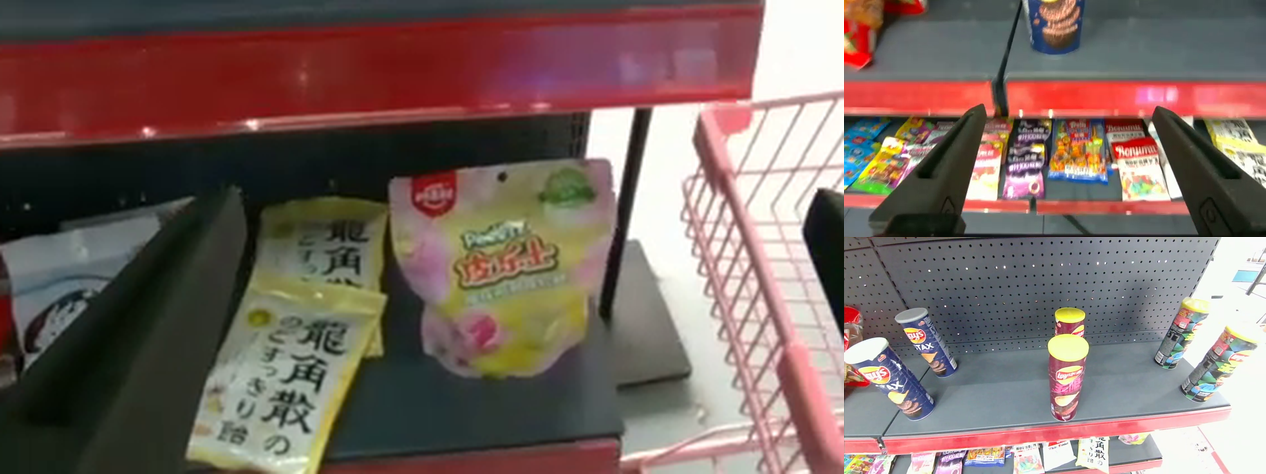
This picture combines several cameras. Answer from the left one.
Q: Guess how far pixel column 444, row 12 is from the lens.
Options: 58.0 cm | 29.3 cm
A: 29.3 cm
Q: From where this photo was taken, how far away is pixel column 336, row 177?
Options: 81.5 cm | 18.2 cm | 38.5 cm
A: 81.5 cm
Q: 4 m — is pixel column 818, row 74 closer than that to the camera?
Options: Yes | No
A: Yes
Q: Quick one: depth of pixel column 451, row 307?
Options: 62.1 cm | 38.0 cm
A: 62.1 cm
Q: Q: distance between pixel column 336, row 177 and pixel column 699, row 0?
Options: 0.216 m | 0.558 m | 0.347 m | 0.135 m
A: 0.558 m
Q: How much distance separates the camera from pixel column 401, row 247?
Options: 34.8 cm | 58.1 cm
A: 58.1 cm
